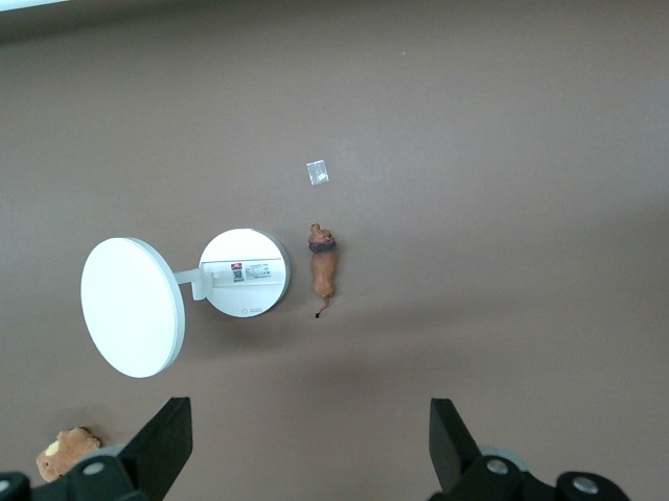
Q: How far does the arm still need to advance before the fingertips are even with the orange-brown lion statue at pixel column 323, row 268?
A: Depth-wise, along the approach, the orange-brown lion statue at pixel column 323, row 268 lies in front of the fingers by 33.9cm.
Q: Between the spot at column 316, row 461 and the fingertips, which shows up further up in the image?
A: The fingertips are further up in the image.
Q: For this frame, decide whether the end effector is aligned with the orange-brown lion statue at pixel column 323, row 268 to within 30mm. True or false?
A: true
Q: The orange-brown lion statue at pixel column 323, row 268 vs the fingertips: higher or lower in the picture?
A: In the picture, the orange-brown lion statue at pixel column 323, row 268 appears higher than the fingertips.
